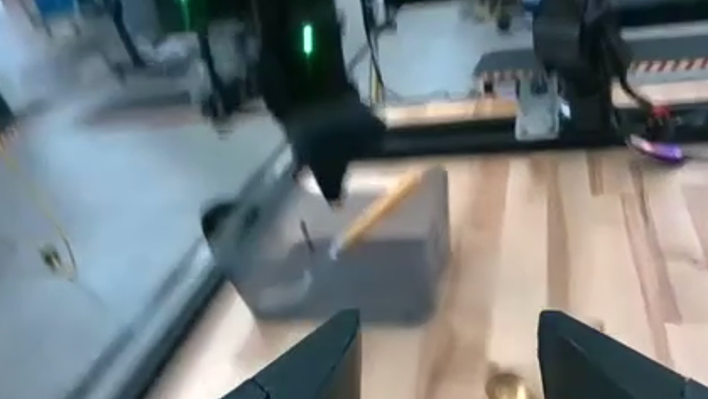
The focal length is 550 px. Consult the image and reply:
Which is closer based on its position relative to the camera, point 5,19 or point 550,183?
point 550,183

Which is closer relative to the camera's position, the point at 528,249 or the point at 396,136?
the point at 528,249

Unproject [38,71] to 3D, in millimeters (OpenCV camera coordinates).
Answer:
(-2953, -1186, 5478)

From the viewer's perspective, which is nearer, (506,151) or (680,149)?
(680,149)

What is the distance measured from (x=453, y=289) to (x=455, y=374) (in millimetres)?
95

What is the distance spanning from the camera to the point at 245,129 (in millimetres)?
3305

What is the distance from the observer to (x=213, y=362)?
0.47 m

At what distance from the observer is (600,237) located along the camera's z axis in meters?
0.49

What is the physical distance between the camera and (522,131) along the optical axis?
655mm

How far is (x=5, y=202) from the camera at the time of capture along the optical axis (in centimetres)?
315.8

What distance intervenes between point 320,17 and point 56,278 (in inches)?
94.69

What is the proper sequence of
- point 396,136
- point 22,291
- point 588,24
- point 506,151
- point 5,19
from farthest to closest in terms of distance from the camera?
point 5,19 → point 22,291 → point 396,136 → point 506,151 → point 588,24

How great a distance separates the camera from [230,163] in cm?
296.6

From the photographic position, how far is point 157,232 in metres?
2.52

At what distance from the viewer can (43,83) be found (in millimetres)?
5118

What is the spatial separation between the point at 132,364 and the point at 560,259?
1.261ft

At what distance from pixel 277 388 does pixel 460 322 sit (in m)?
0.40

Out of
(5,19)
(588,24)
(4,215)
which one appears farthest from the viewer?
(5,19)

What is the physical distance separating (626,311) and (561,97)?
0.31 meters

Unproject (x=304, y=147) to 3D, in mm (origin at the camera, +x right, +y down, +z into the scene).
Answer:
(-30, -32, 355)

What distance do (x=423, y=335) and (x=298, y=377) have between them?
15.15 inches

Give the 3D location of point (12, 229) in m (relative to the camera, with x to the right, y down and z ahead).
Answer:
(-1.691, 0.153, 2.858)

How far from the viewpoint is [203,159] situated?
10.112ft
